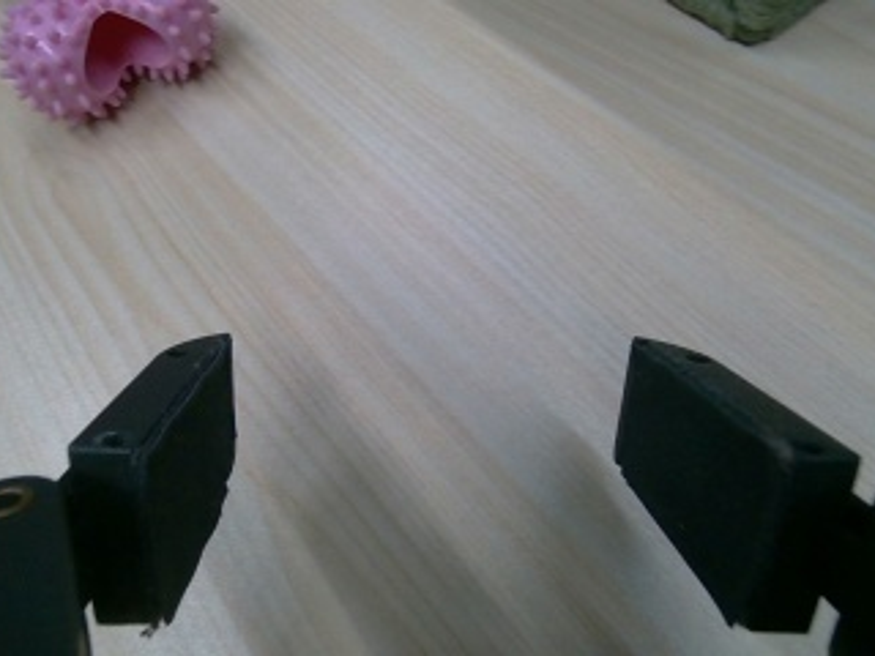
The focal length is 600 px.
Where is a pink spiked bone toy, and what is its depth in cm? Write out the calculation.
Position in the image: (77, 45)
Edges: (4, 60), (206, 60)
Apparent span = 206 - 4 = 202 px
True span: about 5.0 cm
Distance from the camera = focal length * true span / apparent span = 600 * 5.0 / 202 = 14.9 cm
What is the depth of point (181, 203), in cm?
15.4
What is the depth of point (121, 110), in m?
0.17
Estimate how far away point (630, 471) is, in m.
0.10
